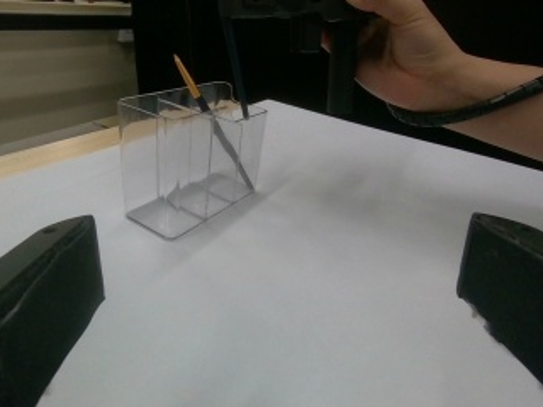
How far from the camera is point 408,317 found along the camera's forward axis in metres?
0.259

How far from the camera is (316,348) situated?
0.733 ft

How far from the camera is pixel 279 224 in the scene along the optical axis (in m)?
0.337

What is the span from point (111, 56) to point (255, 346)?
1719 millimetres

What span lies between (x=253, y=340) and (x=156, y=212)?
12.7 centimetres

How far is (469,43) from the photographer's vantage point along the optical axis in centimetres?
79.6

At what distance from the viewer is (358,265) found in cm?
30.3

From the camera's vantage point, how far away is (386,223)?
369 mm

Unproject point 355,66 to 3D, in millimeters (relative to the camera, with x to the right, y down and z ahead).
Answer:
(76, -124, 341)

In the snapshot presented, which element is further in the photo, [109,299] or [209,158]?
[209,158]

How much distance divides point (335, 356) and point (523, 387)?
0.110m

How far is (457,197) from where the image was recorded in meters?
0.441

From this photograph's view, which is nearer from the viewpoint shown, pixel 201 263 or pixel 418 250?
pixel 201 263

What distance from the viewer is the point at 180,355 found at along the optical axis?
20.3cm

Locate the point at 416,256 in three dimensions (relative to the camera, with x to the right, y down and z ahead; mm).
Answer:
(123, 46, 325)

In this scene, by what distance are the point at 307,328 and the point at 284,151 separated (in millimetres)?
299

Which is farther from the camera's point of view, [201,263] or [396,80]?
[396,80]

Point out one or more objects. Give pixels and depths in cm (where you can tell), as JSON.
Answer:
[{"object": "thin brush", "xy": [216, 128], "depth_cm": 28.4}, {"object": "clear plastic organizer", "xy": [182, 167]}]
